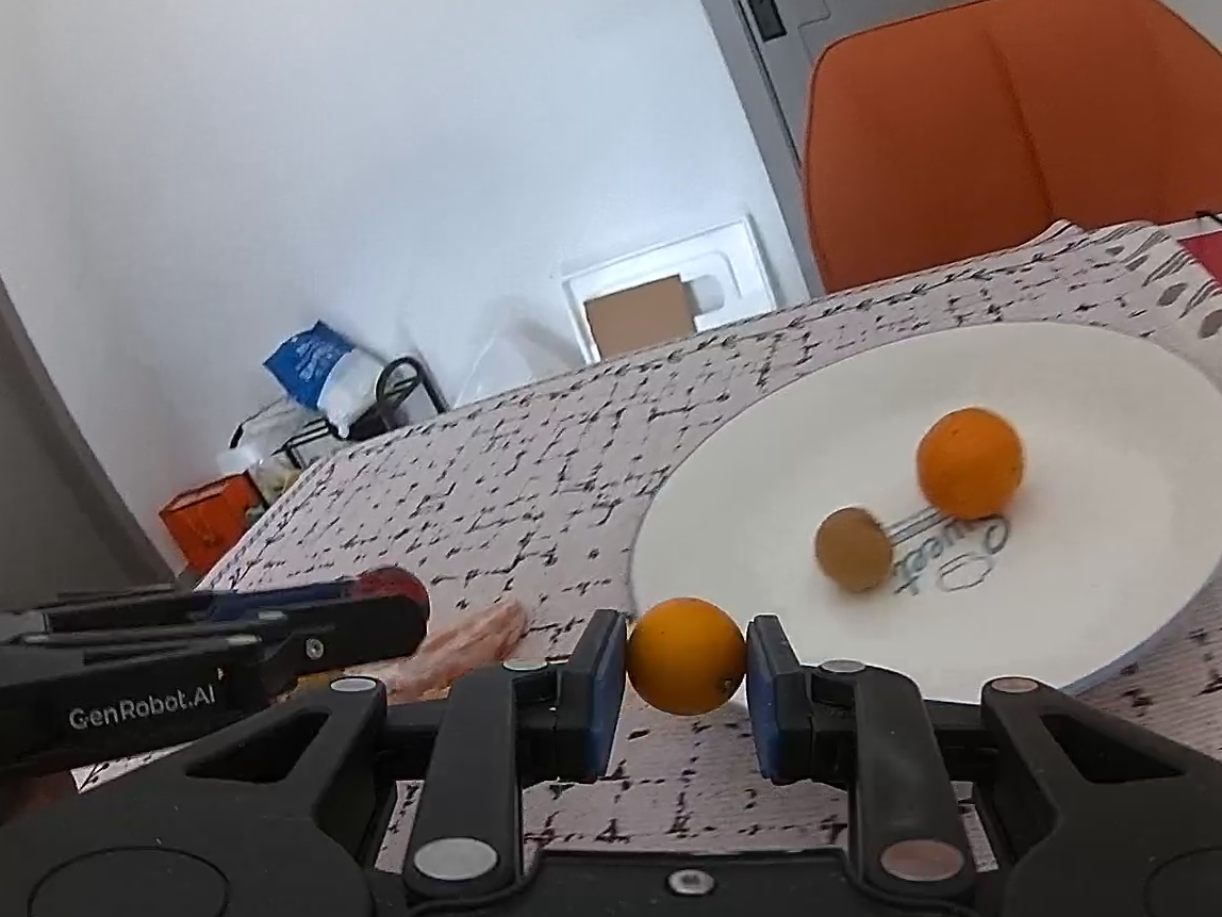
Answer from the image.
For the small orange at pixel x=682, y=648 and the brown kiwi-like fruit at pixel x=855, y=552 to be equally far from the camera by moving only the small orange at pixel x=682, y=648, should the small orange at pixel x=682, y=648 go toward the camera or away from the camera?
away from the camera
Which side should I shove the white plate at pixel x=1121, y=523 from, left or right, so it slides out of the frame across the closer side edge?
left
